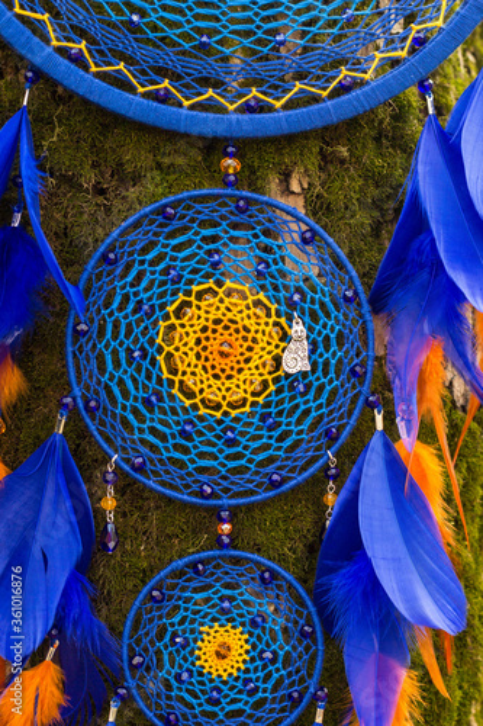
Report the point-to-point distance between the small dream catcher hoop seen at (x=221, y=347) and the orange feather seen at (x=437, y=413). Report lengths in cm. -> About 9.3 centimetres.
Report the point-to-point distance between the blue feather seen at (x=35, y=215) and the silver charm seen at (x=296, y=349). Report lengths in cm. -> About 11.5 centimetres.
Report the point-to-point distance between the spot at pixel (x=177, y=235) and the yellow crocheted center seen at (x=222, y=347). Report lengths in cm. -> About 5.0 centimetres.
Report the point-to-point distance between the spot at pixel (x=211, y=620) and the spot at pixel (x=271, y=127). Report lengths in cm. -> About 20.1 centimetres.
